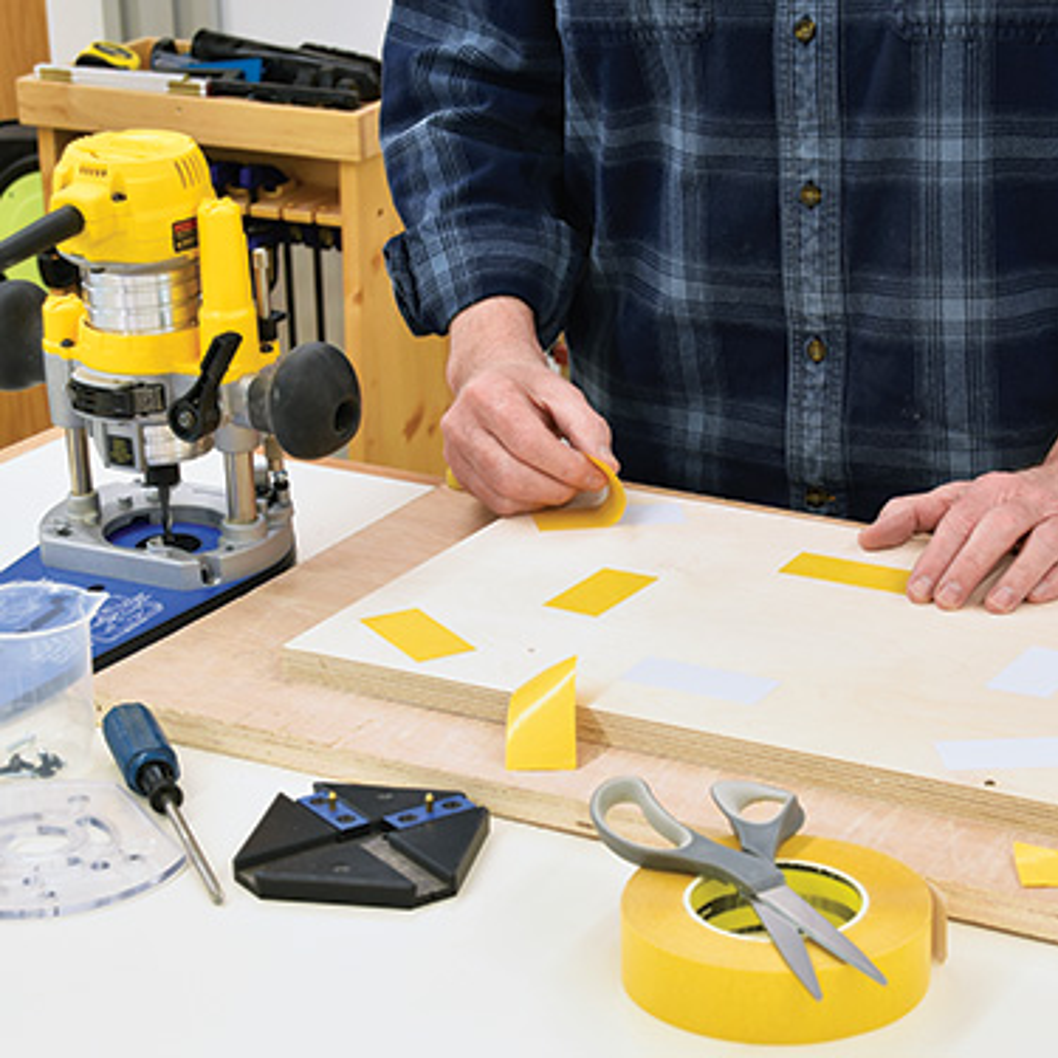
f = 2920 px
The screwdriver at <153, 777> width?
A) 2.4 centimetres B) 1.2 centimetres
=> A
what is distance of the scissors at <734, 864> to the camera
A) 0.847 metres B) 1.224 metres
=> B
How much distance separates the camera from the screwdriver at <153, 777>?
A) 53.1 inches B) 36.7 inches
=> A
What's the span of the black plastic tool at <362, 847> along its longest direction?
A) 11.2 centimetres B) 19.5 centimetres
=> A
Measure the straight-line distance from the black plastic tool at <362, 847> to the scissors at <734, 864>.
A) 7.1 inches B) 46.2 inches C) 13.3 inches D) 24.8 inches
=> A
